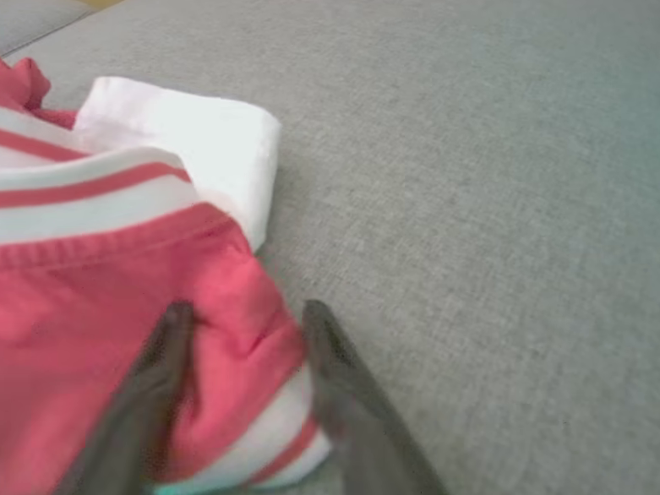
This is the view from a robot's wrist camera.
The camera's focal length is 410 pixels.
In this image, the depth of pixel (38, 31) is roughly 423 mm.
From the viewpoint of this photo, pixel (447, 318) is 107 mm away.
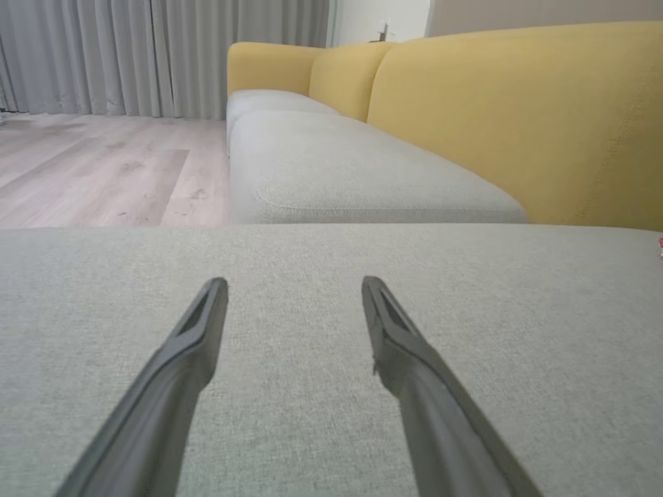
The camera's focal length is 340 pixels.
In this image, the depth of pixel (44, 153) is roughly 1756 mm.
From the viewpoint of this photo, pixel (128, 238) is 318 mm away.
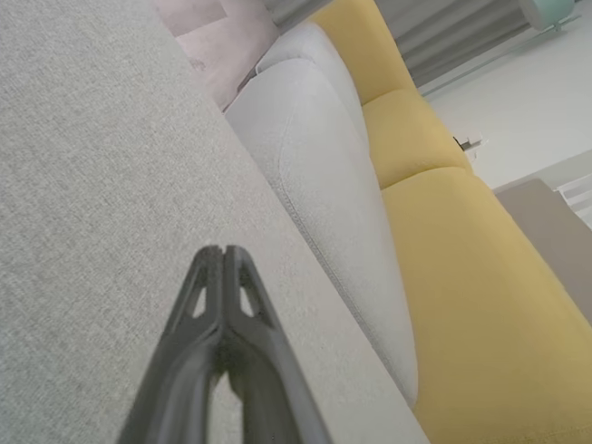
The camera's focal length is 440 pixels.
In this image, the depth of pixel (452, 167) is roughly 1734 mm.
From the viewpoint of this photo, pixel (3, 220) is 149 mm away.
